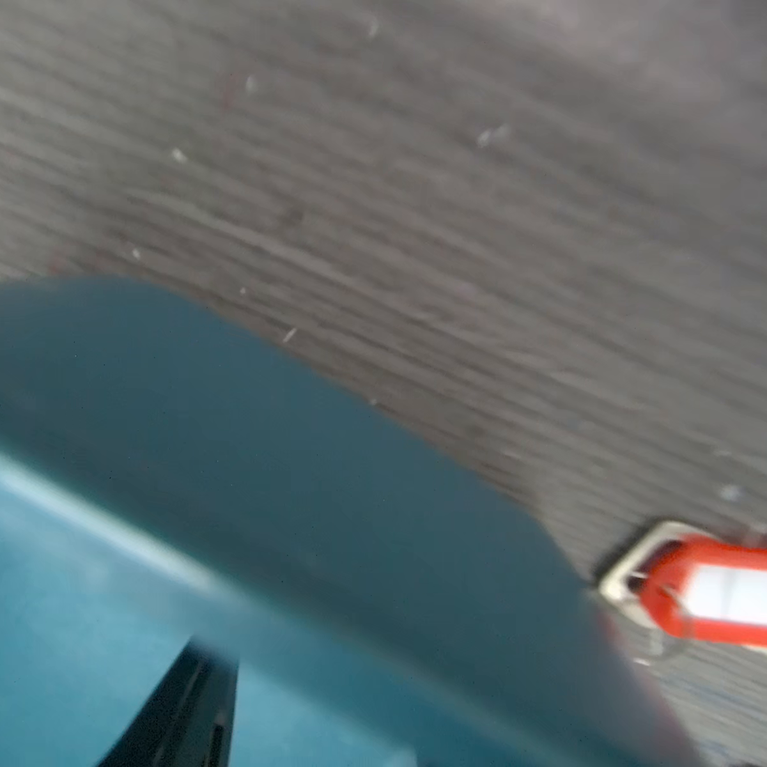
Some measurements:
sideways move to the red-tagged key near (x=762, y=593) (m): 0.088 to the right
